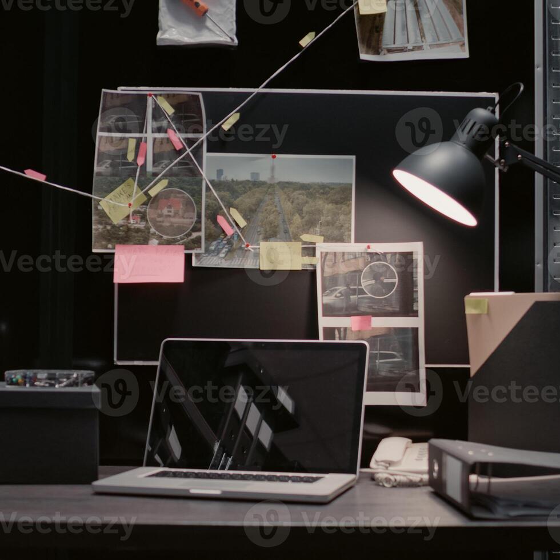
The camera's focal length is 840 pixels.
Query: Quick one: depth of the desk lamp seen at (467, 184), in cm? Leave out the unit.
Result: 131.4
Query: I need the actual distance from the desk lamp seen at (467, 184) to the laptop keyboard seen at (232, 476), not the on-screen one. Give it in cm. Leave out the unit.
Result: 58.6
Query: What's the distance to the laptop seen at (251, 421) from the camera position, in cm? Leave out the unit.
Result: 142.3
